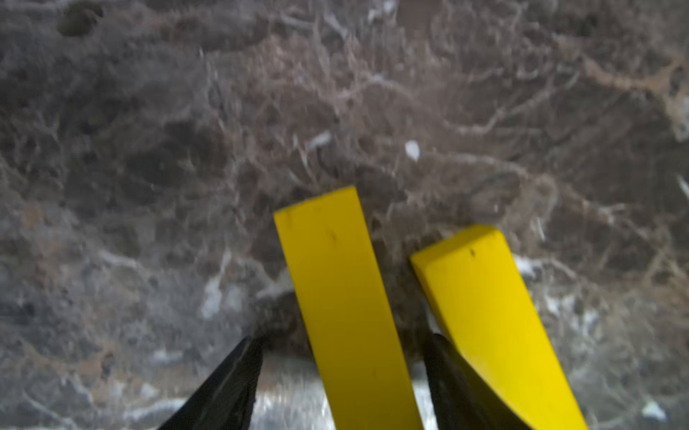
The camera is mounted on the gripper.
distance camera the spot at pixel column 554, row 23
9.4 cm
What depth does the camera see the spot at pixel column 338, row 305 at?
7.9 cm
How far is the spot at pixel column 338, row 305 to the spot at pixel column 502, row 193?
7.5 cm
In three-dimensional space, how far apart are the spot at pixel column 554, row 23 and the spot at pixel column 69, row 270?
21.5 cm
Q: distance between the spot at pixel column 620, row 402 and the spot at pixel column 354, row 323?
11.3 cm
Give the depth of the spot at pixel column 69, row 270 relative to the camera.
9.9 cm
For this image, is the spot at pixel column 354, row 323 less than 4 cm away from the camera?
Nope
